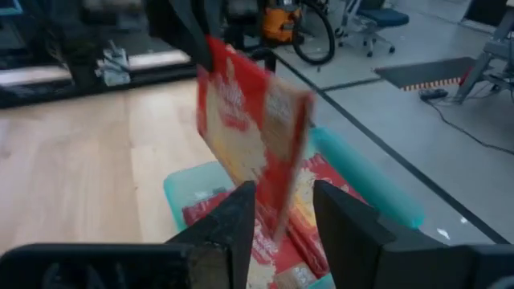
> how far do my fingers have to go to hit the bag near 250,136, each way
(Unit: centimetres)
From the current fingertip position, the bag near 250,136 is reached by moving 1.6 centimeters to the left, 0.0 centimeters up and 6.8 centimeters forward.
